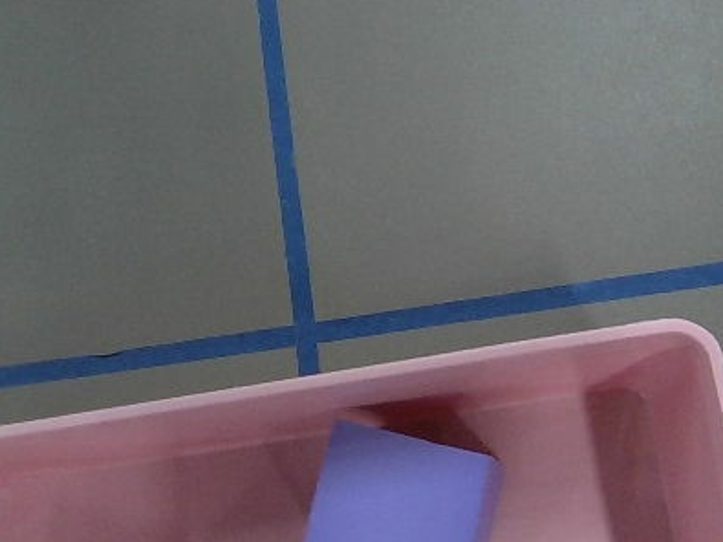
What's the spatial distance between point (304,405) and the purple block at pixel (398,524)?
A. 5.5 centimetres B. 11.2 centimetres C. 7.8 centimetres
A
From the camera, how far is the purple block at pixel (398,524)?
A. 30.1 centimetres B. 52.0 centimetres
A
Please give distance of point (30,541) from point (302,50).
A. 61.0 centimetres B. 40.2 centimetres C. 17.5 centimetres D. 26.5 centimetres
D
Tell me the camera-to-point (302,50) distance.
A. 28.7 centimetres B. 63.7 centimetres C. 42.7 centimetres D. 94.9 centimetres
C
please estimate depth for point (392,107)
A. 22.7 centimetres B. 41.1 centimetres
B
